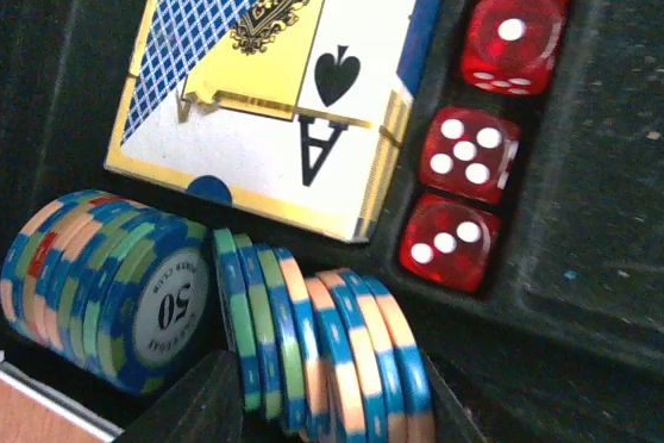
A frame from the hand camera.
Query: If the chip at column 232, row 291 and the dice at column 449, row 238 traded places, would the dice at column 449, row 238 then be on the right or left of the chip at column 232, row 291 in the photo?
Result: Left
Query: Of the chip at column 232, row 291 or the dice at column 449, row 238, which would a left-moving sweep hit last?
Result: The chip
